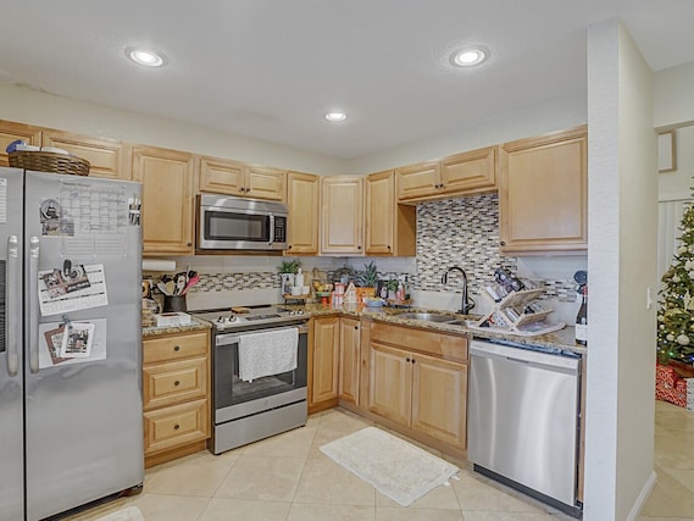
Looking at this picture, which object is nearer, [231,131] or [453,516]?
[453,516]

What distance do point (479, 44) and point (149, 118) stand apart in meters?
2.47

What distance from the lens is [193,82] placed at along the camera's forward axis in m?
2.48

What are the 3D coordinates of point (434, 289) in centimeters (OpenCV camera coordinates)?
(79, 26, 354)

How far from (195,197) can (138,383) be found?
55.5 inches

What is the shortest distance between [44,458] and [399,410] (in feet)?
6.94

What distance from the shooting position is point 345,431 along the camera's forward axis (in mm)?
3041

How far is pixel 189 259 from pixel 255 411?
134cm

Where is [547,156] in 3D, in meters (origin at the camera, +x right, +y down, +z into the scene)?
(1.24, -0.64, 2.42)

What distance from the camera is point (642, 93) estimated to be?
2020 millimetres

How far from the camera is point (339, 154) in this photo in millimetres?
4181

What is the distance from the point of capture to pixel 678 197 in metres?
3.99

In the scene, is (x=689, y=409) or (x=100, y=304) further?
(x=689, y=409)

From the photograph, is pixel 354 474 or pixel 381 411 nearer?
pixel 354 474

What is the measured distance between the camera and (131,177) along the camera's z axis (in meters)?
2.72

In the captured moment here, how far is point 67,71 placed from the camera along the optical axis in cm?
234

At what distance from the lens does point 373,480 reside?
2373 millimetres

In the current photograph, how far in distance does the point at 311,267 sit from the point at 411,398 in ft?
5.73

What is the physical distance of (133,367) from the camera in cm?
219

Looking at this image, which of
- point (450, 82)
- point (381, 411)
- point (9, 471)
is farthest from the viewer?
point (381, 411)

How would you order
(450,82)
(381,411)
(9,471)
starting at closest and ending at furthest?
(9,471)
(450,82)
(381,411)

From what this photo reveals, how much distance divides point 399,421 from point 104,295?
2119 millimetres

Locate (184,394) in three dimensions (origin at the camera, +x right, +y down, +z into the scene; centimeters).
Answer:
(-106, 88, 258)
